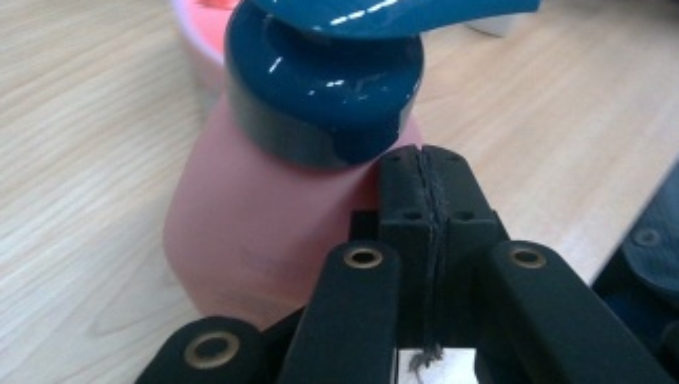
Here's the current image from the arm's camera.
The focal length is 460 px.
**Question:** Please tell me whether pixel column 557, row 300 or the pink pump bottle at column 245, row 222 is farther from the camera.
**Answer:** pink pump bottle at column 245, row 222

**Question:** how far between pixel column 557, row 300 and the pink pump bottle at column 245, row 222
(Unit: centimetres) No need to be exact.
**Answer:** 9

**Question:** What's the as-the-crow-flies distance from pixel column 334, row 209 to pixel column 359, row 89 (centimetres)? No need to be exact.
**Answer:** 3

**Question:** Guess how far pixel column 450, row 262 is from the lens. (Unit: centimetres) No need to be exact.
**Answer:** 8

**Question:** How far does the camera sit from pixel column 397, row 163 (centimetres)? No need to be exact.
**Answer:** 10

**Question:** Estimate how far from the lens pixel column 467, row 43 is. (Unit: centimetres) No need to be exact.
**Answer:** 27

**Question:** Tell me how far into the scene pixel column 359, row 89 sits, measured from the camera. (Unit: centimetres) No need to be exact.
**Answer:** 8

